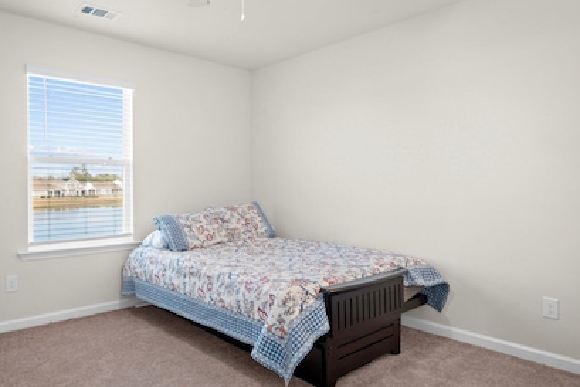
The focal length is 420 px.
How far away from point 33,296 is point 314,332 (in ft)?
7.65

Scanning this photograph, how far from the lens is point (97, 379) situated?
2.35 metres

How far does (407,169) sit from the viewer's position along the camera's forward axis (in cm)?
346

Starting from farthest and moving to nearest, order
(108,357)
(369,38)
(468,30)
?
(369,38) > (468,30) > (108,357)

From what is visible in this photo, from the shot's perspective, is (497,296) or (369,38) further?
(369,38)

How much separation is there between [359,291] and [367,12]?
2077 mm

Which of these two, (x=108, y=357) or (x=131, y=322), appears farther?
(x=131, y=322)

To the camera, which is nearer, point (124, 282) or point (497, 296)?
point (497, 296)

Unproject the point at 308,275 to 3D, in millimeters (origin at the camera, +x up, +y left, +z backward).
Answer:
(-497, -102, -2569)

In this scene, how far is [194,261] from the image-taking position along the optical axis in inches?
121

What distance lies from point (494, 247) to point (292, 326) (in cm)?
162

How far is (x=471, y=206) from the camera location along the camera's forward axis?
3.12 metres

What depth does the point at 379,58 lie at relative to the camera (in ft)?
11.9

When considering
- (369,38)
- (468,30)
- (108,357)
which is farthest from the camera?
(369,38)

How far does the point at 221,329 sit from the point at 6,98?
2359 mm

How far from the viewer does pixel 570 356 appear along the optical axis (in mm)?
2718

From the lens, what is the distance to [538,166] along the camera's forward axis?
283cm

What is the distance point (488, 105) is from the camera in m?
3.04

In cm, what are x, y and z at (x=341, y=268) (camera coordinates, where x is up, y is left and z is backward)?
(-49, -32, -280)

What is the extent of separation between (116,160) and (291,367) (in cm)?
247

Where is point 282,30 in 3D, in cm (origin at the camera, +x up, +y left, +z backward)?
(136, 7, -356)

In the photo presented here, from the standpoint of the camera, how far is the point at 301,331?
2.22m

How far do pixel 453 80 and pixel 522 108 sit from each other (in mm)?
523
